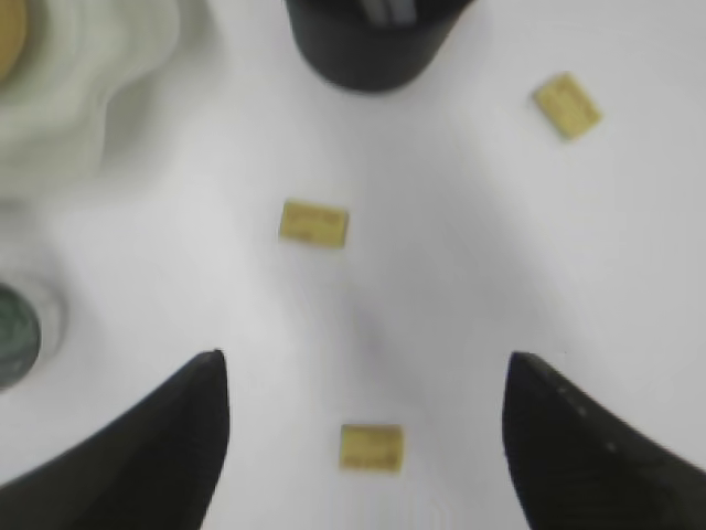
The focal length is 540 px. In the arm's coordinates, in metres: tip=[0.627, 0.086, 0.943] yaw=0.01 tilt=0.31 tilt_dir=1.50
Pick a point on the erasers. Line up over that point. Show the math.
Erasers: pixel (313, 222)
Going straight down, the gripper lands at: (351, 291)
Offset right in the image ~ -0.020 m
Offset up in the image ~ 0.037 m
Image right, in the arm's axes = (cos(yaw), sin(yaw)) = (cos(0.01), sin(0.01)) = (1.000, 0.010)
Image up, in the arm's axes = (-sin(yaw), cos(yaw)) = (-0.010, 1.000)
Move = offset right * image right + offset up * image up = -0.020 * (1.000, 0.010) + 0.037 * (-0.010, 1.000) = (-0.020, 0.037) m
Target = tip + move = (0.627, 0.086) + (-0.020, 0.037) = (0.607, 0.123) m
Distance to move = sqrt((-0.020)**2 + 0.037**2) = 0.042 m
Lined up already (within 0.02 m)? 0.042 >= 0.02, so no
